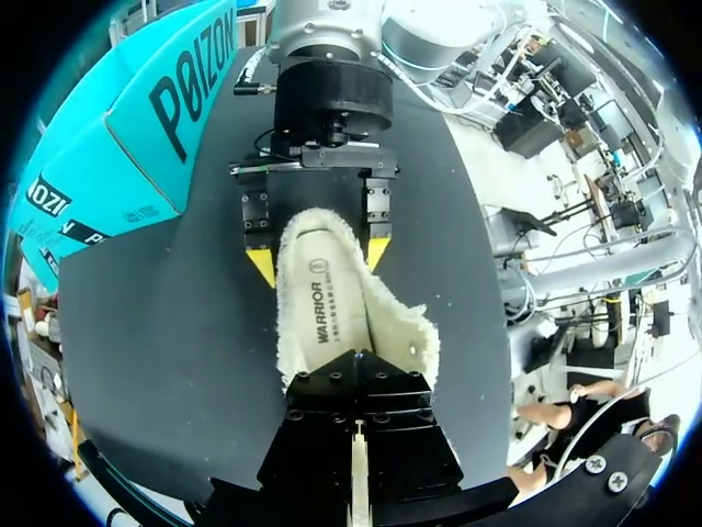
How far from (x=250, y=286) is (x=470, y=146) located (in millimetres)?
1819

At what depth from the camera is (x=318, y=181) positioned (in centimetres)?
23.5

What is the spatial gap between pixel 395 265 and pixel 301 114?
0.175 meters

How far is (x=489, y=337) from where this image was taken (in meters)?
0.253

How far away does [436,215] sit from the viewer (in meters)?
0.265

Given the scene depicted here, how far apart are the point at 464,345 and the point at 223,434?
281 mm

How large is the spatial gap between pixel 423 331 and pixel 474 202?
0.800ft

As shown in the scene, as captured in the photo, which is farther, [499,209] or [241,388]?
[499,209]

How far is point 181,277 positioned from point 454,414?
335 millimetres

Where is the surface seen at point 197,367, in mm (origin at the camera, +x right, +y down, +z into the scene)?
(-156, 91, 167)

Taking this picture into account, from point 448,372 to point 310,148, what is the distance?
25.4 centimetres

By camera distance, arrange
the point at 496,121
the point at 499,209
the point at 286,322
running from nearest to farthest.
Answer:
the point at 286,322 → the point at 499,209 → the point at 496,121

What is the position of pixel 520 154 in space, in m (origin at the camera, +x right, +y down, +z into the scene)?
(1.542, -1.144, 1.640)

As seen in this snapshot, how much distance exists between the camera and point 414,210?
258 mm

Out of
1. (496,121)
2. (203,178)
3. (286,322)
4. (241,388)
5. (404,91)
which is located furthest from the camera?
(496,121)

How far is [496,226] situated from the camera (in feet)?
2.851

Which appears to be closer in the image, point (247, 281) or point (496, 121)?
point (247, 281)

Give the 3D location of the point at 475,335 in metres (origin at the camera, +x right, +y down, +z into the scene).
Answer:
(0.137, 0.076, 0.247)

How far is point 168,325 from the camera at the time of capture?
0.165m

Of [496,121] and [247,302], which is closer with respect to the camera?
[247,302]

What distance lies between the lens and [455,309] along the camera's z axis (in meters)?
0.247

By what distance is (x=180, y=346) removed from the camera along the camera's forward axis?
16.5 cm

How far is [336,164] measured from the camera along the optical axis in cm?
15.3
